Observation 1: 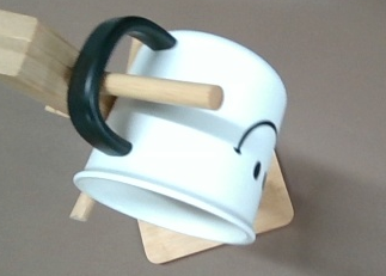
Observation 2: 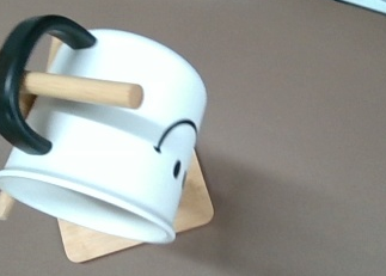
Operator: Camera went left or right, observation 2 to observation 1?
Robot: left
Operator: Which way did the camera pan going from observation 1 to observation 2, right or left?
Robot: right
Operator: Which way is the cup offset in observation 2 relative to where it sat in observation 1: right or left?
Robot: left
